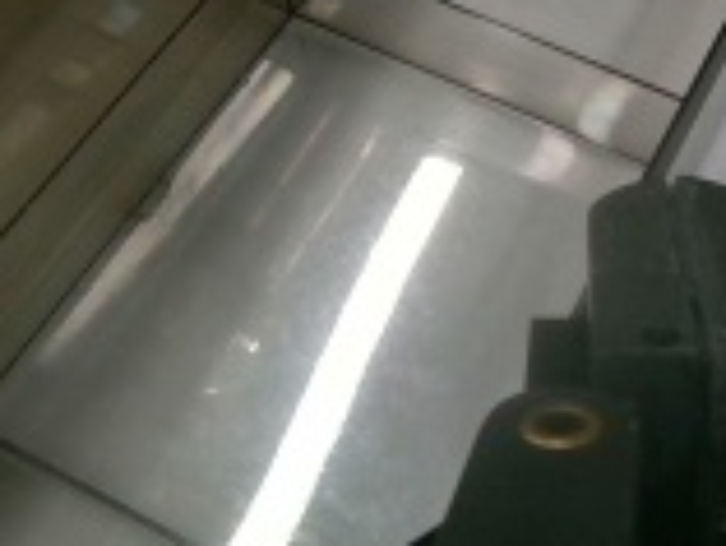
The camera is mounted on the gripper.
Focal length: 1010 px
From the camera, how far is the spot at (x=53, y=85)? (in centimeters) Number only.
16.0
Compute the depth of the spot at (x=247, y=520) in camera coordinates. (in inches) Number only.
5.0
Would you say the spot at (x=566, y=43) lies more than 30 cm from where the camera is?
No
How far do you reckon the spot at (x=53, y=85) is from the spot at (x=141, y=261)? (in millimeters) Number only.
34
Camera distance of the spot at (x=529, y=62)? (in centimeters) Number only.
15.0
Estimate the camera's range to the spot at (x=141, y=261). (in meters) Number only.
0.145
